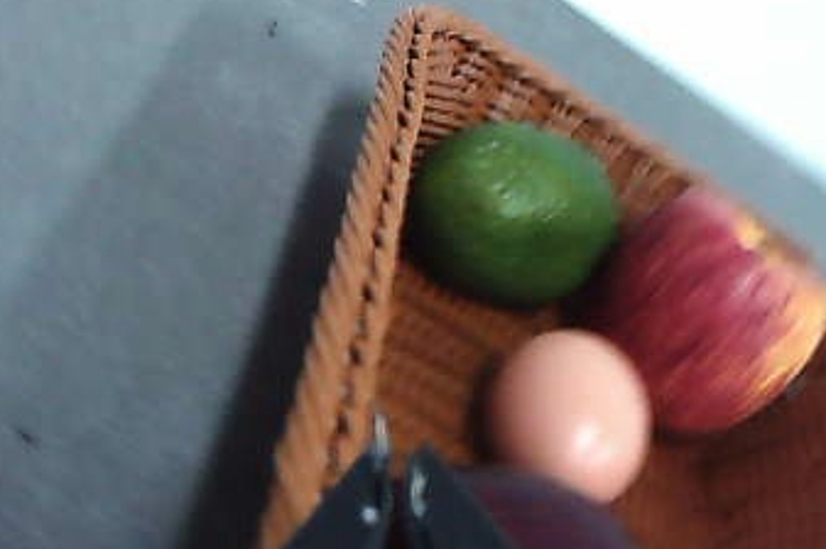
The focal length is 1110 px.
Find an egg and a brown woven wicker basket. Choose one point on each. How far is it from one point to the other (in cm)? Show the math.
Egg: pixel (567, 415), depth ≈ 29.3 cm
Brown woven wicker basket: pixel (797, 488), depth ≈ 35.3 cm
Gap across the image ≈ 8.8 cm
Depth gap = 35.3 - 29.3 = 6.0 cm
Distance = sqrt(gap across the image^2 + depth gap^2) = sqrt(8.8^2 + 6.0^2) = 10.7 cm
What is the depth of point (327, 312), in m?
0.234
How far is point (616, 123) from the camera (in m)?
0.420
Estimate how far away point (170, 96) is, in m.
0.379
